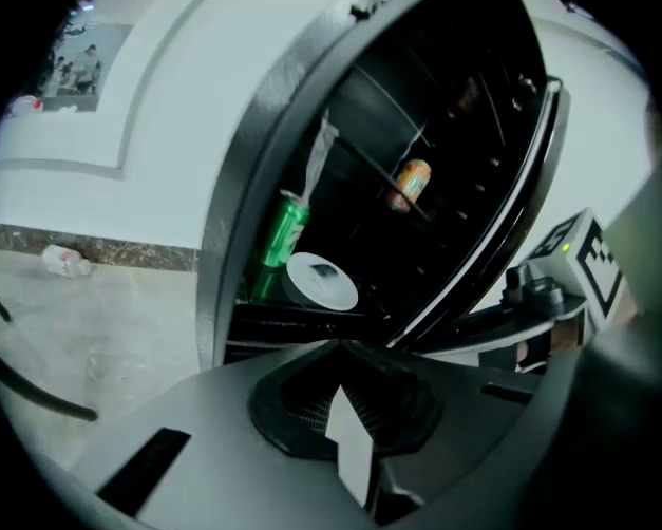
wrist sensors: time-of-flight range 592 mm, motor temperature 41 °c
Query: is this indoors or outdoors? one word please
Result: indoors
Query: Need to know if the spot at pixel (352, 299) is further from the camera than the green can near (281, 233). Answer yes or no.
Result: Yes
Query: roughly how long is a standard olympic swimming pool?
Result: 50 metres
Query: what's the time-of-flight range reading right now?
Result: the time-of-flight range reads 592 mm.
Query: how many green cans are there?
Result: just one
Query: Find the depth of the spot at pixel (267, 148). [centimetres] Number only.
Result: 6.9
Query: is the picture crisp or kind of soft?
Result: a bit soft and blurry
